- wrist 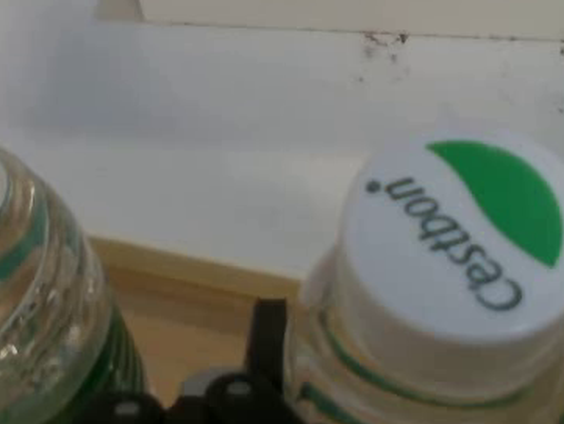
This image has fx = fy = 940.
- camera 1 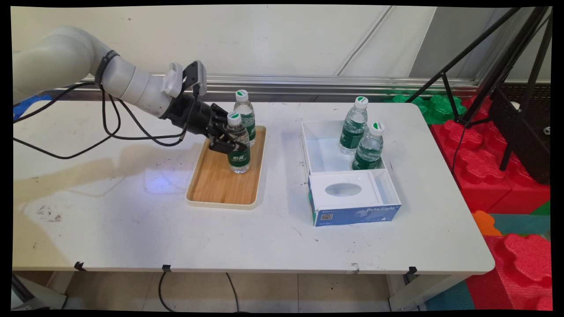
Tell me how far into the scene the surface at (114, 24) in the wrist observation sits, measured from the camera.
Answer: Around 15 in
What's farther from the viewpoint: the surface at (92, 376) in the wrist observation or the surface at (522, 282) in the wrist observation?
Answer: The surface at (92, 376) in the wrist observation
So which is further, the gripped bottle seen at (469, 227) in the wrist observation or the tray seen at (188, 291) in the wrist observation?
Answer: The tray
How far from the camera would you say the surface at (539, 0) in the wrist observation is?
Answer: Around 14 in
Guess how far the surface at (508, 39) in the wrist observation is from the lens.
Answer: Around 15 in
